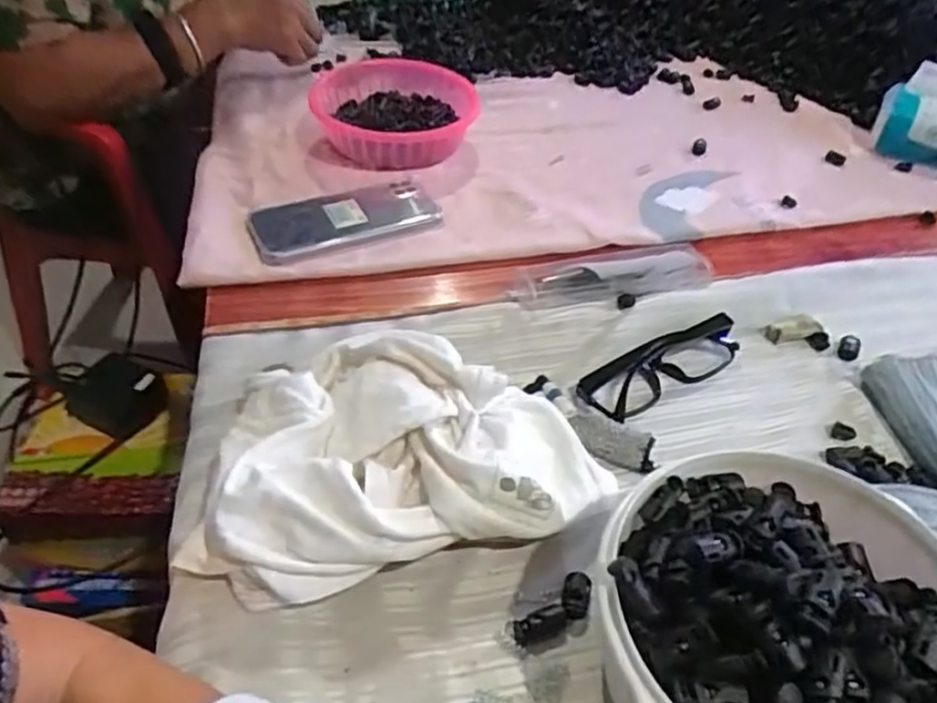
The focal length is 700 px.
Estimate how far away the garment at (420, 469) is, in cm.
41.4
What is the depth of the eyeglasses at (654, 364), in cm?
48.3
